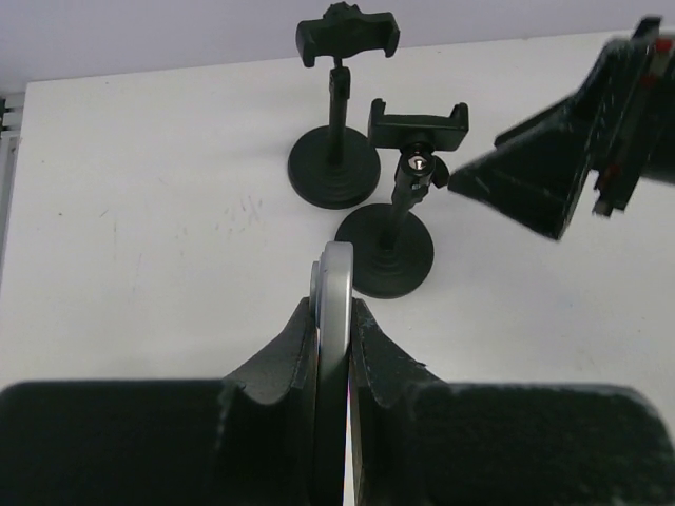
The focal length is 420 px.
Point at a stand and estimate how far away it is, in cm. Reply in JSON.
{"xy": [392, 242], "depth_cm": 44.1}
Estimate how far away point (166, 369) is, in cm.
41.3
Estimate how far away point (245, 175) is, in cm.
49.9
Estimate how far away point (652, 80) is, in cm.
19.3
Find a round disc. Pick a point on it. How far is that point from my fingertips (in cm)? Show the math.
Where the fingertips would meet: pixel (335, 307), depth ≈ 14.9 cm
Round disc: pixel (385, 273), depth ≈ 44.6 cm
Ahead = object depth − fingertip depth = 44.6 − 14.9 = 29.7 cm
Right of the fingertips ≈ 5.1 cm
Down from the fingertips ≈ -0.2 cm
Total distance = √(ahead² + right² + down²) = √(29.7² + 5.1² + (-0.2)²) = 30.1 cm
